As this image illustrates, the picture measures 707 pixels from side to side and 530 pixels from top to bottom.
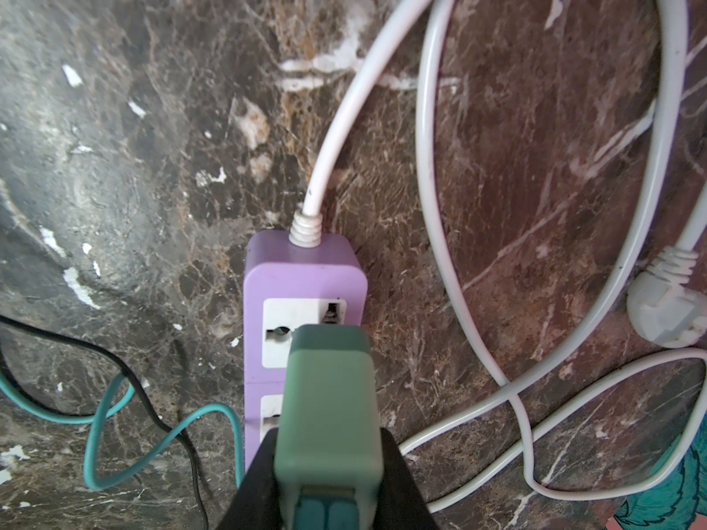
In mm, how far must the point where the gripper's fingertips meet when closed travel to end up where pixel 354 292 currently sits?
50

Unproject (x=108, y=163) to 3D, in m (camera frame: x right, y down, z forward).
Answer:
(-0.093, -0.036, 0.104)

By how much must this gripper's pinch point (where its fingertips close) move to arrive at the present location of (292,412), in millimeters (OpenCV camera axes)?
(-7, -17, -18)

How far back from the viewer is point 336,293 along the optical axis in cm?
11.7

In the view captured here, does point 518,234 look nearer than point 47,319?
No

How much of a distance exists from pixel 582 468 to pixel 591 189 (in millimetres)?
289

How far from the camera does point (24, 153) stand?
0.10 m

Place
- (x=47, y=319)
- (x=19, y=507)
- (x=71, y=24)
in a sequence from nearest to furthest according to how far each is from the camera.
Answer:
(x=71, y=24) < (x=47, y=319) < (x=19, y=507)

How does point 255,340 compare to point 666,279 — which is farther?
point 666,279

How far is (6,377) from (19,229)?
0.260 ft

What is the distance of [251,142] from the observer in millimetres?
115

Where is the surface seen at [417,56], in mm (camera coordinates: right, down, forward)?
(23, -73, 117)

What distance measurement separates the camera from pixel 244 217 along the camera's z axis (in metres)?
0.13

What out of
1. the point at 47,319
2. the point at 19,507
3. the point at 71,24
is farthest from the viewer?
the point at 19,507

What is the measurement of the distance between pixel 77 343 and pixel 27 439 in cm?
7.9

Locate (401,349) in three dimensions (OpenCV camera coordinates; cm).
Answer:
(2.8, 4.8, 18.4)

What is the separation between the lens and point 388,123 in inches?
4.93

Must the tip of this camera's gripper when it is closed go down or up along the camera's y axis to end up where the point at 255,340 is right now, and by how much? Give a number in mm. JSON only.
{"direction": "up", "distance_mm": 24}

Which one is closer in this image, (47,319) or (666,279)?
(47,319)

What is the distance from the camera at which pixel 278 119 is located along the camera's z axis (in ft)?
0.37

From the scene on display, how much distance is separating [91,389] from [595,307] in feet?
0.91

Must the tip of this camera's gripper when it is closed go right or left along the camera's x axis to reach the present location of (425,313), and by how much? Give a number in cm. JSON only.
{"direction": "right", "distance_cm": 5.0}

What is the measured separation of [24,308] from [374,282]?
16.2 cm

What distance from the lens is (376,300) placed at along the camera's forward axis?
0.535 ft

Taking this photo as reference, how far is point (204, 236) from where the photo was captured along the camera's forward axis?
0.410 ft

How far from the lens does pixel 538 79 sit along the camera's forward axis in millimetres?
134

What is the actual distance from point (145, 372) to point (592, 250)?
0.26 metres
